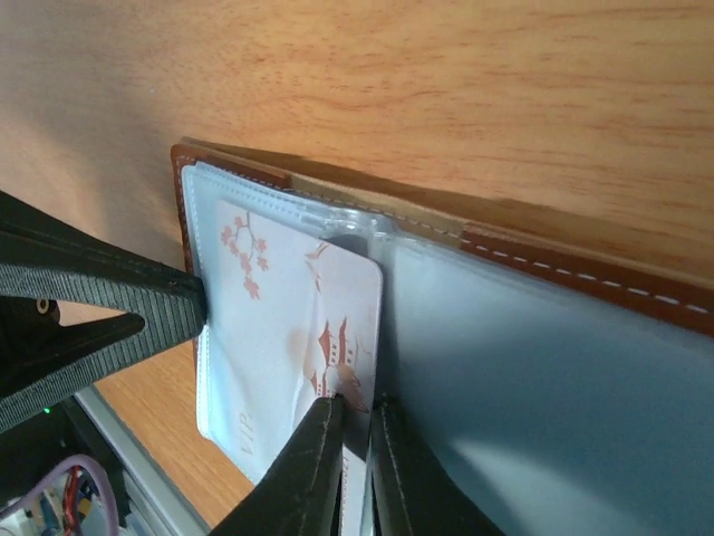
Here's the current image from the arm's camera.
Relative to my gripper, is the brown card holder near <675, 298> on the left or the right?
Right.
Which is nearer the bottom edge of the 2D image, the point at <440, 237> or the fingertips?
The fingertips.
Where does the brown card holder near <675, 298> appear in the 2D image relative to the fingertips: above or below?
Above.
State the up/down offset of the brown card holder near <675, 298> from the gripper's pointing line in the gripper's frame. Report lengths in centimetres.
Up: 4.5 cm.
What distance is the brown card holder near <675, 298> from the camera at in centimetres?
5.4 cm.
